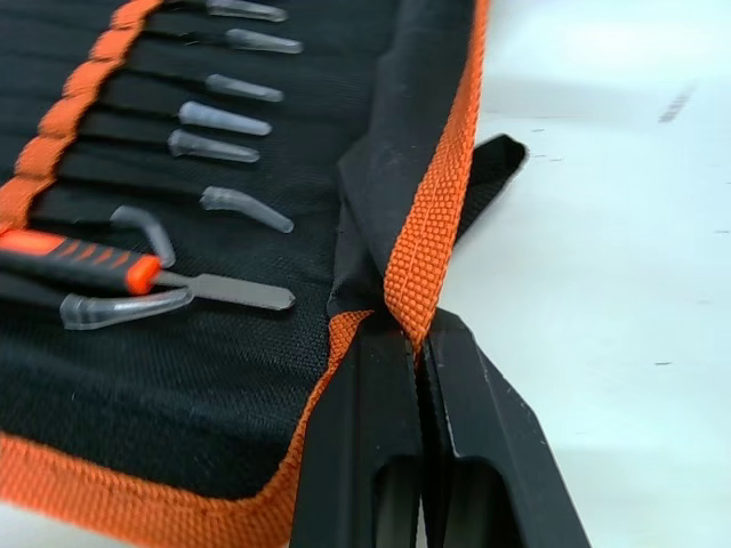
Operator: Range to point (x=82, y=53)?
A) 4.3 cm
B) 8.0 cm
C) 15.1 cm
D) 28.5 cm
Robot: C
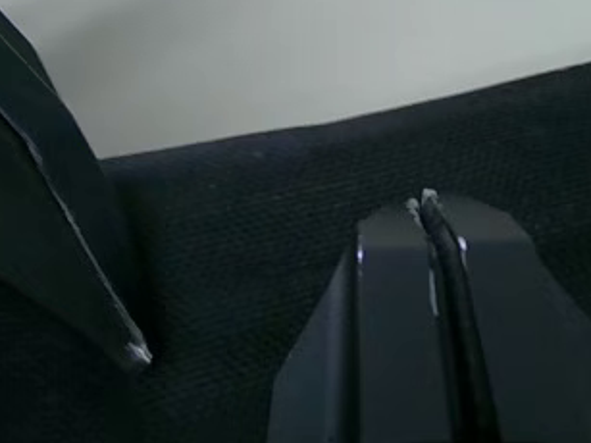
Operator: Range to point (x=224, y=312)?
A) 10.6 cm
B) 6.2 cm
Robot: A
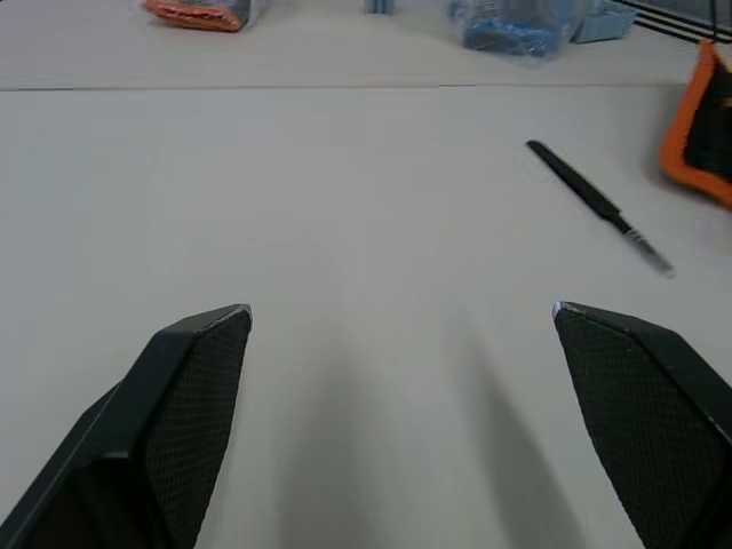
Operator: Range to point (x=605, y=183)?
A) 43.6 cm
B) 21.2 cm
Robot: B
